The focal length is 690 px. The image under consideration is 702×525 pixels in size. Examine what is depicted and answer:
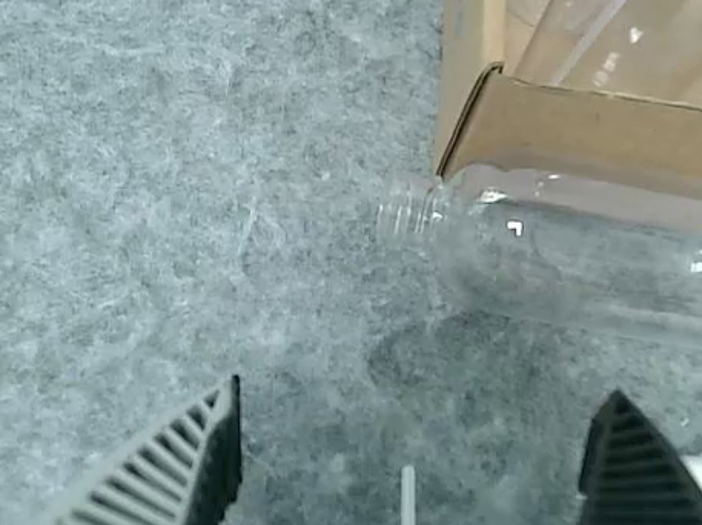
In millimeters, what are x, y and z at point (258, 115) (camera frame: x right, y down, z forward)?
(-32, -51, 243)

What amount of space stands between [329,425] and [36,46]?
180 millimetres

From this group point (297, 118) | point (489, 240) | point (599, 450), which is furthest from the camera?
point (297, 118)

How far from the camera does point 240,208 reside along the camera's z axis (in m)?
0.221

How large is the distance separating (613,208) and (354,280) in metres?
0.074

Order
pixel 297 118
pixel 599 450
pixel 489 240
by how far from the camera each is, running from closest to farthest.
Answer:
pixel 599 450
pixel 489 240
pixel 297 118

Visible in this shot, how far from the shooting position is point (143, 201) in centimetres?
22.0

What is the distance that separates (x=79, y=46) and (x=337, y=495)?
188 millimetres

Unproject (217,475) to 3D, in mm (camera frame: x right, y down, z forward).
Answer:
(-21, 34, 108)

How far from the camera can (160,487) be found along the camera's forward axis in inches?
3.80

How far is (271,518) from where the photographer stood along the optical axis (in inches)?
6.81

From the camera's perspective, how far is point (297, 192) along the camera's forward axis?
0.226 meters

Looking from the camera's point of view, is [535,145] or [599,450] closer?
[599,450]

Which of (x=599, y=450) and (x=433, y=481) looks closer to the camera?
(x=599, y=450)

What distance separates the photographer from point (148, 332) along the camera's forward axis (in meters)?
0.197

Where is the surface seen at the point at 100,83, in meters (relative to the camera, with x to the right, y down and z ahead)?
(-0.090, -0.064, 0.248)

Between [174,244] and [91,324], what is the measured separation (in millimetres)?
35

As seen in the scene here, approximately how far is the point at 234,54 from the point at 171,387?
133 millimetres

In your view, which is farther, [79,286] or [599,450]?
[79,286]

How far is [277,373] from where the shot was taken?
0.631 feet

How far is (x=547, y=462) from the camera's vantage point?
18.0 cm

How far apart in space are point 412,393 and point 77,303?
101mm

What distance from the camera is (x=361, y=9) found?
27.9 cm
